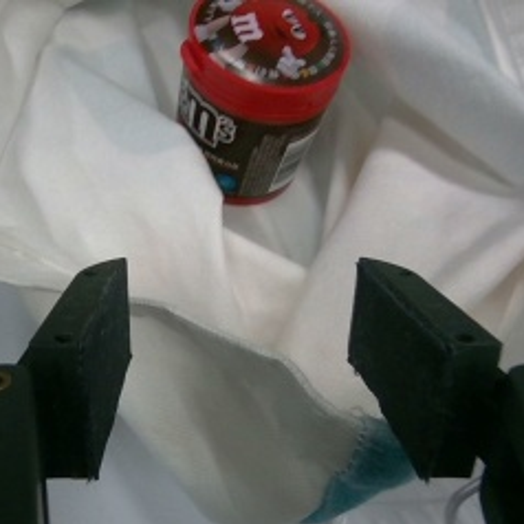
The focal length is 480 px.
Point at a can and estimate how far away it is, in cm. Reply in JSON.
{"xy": [265, 49], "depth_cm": 17.6}
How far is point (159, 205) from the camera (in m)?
0.193
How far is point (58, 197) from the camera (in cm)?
20.2
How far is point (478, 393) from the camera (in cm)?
7.1
